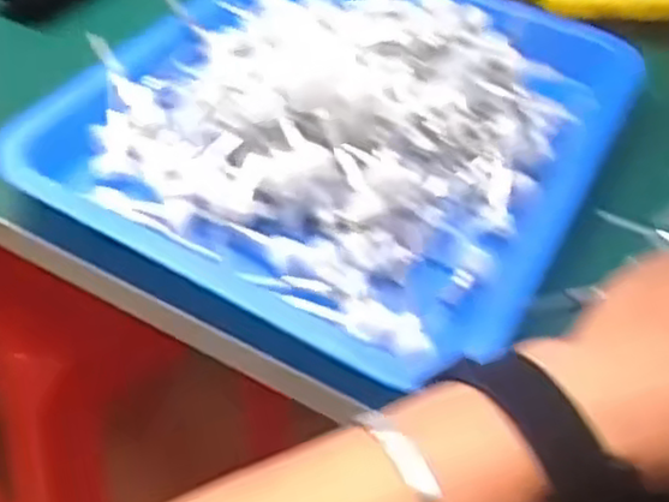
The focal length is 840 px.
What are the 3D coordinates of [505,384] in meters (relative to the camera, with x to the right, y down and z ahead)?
(0.054, 0.042, 0.280)

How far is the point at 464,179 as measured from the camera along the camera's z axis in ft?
1.481

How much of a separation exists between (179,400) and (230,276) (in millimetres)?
476

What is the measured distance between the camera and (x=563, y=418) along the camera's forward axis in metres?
0.266

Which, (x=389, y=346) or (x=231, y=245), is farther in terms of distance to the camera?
(x=231, y=245)

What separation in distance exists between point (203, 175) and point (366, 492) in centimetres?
22.3

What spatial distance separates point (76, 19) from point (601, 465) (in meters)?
0.476

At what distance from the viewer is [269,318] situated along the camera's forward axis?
377 mm

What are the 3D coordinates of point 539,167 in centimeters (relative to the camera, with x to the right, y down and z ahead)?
(10.9, -4.5, 46.4)

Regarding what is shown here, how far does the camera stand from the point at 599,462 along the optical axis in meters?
0.261

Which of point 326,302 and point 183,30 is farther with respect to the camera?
point 183,30

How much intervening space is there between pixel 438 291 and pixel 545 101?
0.495ft

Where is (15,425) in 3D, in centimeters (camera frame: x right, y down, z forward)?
(-28.8, 15.8, 74.6)

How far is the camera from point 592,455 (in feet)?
0.859

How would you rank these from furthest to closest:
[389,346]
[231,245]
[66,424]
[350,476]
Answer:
[66,424] → [231,245] → [389,346] → [350,476]

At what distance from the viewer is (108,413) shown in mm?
785

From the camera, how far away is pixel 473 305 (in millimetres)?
399

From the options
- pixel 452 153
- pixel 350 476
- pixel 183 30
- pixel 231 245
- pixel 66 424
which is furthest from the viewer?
pixel 66 424

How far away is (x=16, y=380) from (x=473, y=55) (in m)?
0.481

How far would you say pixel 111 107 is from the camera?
0.439 metres

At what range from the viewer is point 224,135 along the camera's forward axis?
1.432 ft

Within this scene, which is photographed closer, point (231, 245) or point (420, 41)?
point (231, 245)

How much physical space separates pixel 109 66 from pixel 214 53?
0.075 meters
